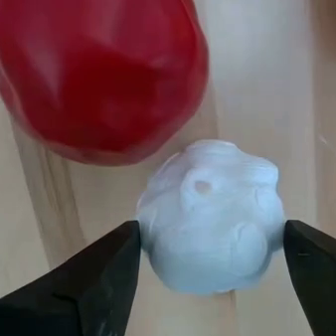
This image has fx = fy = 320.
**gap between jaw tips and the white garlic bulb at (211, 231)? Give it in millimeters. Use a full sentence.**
Measured from the fingertips, the white garlic bulb at (211, 231) is 11 millimeters away.

